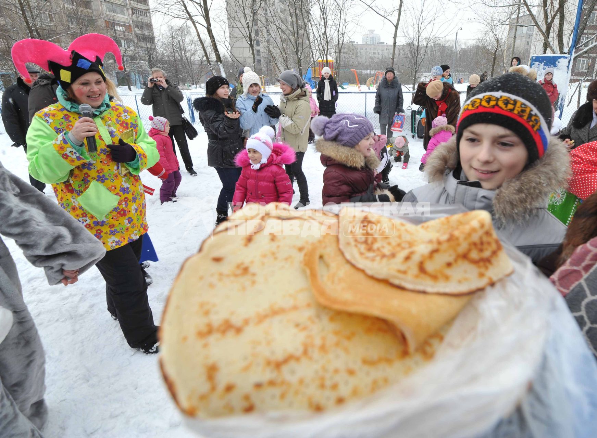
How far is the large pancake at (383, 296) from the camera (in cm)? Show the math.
Edge pixels: (304, 253), (452, 319)
Real size ≈ 27.8 cm
Size in pixels = sqrt((452 - 304)^2 + (319 - 253)^2) = 162 px
Focal length ≈ 310 px
Depth = focal length * real size / size in pixels = 310 * 27.8 / 162 = 53.2 cm
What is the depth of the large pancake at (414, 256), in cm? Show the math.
Edge pixels: (340, 249), (506, 255)
Real size ≈ 31.4 cm
Size in pixels = sqrt((506 - 340)^2 + (255 - 249)^2) = 166 px
Depth = focal length * real size / size in pixels = 310 * 31.4 / 166 = 58.6 cm
